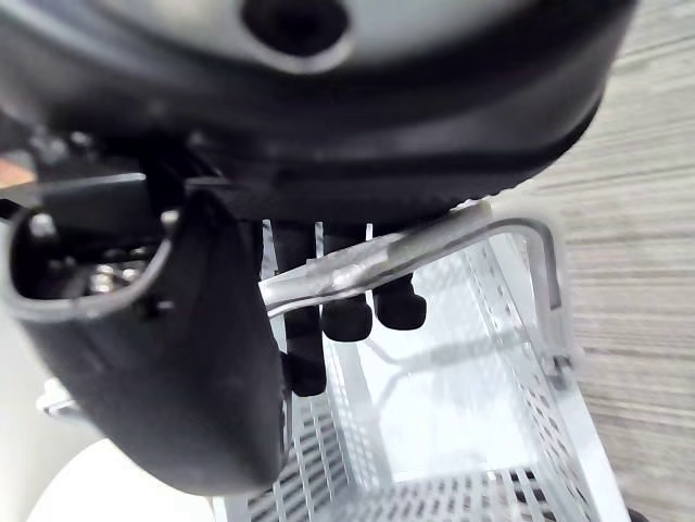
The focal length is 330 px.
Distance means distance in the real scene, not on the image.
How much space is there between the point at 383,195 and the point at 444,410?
366 millimetres

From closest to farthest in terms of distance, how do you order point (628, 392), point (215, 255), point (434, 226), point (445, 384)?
1. point (215, 255)
2. point (434, 226)
3. point (445, 384)
4. point (628, 392)

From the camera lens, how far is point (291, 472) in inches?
13.83

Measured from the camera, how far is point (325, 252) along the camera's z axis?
0.12 meters

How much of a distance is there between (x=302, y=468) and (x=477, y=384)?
21.0 cm

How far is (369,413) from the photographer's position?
404mm

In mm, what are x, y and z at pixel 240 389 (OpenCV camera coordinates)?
(-22, 24, 64)

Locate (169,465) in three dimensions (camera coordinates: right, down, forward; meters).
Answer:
(-0.037, 0.040, 0.066)

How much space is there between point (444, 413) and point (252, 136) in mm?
387

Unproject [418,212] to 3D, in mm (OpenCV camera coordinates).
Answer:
(15, -12, 75)

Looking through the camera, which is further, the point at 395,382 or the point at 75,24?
the point at 395,382

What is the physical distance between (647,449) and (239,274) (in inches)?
27.78

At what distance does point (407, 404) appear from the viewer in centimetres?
38.5

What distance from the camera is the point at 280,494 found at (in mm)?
335

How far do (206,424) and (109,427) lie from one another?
0.051ft

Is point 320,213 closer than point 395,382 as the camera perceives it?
Yes

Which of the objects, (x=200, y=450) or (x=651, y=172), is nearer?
(x=200, y=450)

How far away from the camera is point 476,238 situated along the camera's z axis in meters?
0.09

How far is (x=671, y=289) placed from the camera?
1.805ft

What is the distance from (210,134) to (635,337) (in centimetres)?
73.1

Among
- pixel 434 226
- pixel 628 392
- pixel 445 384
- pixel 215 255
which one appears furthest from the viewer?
pixel 628 392

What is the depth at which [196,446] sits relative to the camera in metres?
0.06

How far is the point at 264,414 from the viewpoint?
74 mm
